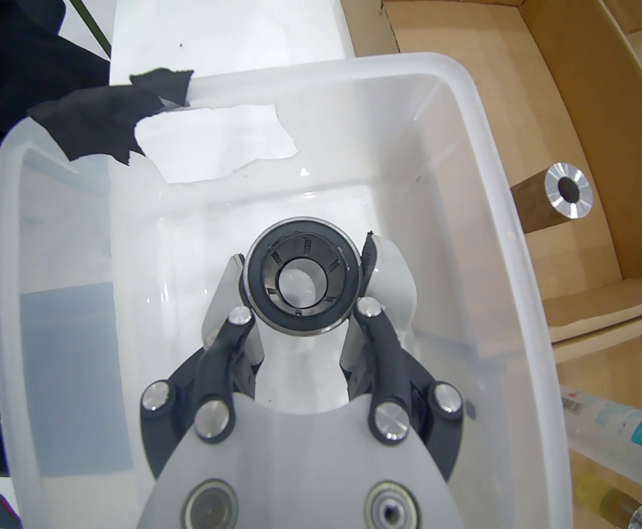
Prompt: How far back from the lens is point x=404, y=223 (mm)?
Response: 161 millimetres.

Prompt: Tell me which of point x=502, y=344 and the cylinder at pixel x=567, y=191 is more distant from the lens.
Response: The cylinder at pixel x=567, y=191.

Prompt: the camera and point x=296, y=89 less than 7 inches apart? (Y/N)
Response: Y.

